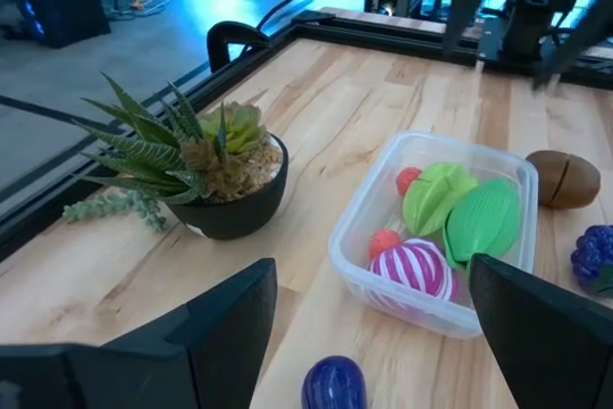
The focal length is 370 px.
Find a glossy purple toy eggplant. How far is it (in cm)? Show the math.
Pixel: (335, 387)
Edge pixels: (304, 382), (363, 382)
Apparent size = 363 - 304 = 59 px
Physical size ~ 3.2 cm
Distance = focal length * physical size / apparent size = 370 * 3.2 / 59 = 20.1 cm
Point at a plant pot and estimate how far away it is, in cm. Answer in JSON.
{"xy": [226, 220], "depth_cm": 26.7}
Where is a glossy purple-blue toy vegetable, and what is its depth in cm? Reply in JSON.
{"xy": [612, 257], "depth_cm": 24.9}
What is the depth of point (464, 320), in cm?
20.2
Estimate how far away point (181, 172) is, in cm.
21.2
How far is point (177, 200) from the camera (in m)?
0.225
